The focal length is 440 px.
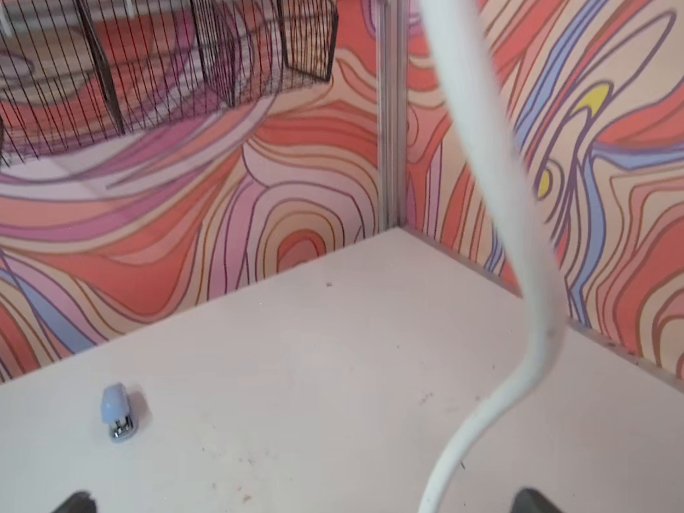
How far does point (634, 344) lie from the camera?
0.538m

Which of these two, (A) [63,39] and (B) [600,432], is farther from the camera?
(A) [63,39]

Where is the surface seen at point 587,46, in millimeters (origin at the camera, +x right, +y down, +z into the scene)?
(255, -206, 499)

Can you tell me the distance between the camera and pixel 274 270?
0.745 m

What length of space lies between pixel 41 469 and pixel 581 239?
0.637m

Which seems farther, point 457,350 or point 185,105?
point 185,105

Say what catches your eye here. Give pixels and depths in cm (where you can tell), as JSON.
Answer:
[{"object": "white cord", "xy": [478, 129]}, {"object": "small stapler", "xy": [118, 419], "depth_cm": 42.8}]

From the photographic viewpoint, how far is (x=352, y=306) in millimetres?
601

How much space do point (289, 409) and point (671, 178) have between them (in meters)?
0.437

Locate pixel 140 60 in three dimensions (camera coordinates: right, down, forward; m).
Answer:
(-0.248, -0.222, 0.521)

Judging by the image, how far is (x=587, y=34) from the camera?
0.495m

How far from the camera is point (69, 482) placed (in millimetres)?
397

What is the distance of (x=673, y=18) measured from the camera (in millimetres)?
435

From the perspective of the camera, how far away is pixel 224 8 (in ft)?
1.765

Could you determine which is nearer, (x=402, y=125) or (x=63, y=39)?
(x=63, y=39)

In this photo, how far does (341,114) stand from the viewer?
0.708m

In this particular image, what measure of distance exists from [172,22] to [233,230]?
0.911 feet

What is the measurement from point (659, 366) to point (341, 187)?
1.566 ft
